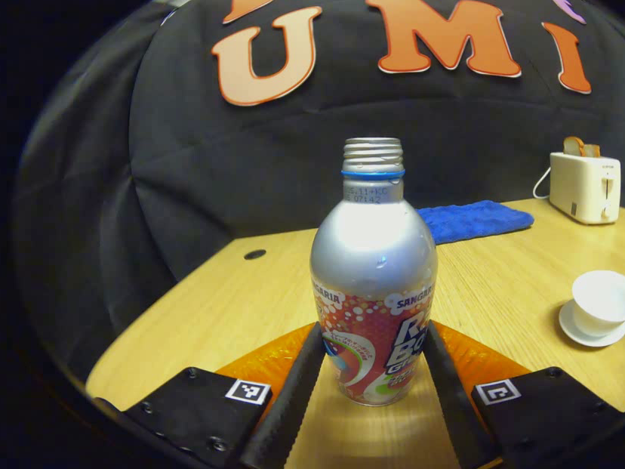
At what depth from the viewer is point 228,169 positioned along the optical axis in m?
0.555

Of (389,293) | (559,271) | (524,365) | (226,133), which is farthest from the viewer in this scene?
(226,133)

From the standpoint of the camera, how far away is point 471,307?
0.202m

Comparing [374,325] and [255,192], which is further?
[255,192]

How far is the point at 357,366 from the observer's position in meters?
0.108

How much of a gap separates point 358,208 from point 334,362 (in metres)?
0.103

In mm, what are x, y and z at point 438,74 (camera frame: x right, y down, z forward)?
(238, -388, 350)

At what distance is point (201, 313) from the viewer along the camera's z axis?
331 millimetres

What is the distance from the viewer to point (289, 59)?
0.394 metres

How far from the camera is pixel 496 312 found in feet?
0.594

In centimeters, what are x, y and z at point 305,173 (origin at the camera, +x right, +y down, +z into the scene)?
(-2.0, -15.6, 53.4)

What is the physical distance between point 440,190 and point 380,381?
19.63 inches

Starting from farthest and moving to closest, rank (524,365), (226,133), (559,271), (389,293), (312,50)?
1. (226,133)
2. (312,50)
3. (559,271)
4. (524,365)
5. (389,293)

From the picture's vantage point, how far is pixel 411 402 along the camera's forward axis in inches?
5.05

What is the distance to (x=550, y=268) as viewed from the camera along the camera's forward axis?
200 mm

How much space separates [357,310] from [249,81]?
570mm

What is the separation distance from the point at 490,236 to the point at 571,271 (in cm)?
17.5

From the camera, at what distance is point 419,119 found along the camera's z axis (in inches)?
16.36

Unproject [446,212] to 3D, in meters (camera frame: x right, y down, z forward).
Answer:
(0.265, -0.050, 0.426)

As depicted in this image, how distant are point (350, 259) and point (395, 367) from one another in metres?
0.077

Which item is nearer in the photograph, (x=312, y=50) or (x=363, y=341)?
(x=363, y=341)

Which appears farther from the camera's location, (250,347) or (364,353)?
(250,347)

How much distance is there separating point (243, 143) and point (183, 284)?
37.5cm
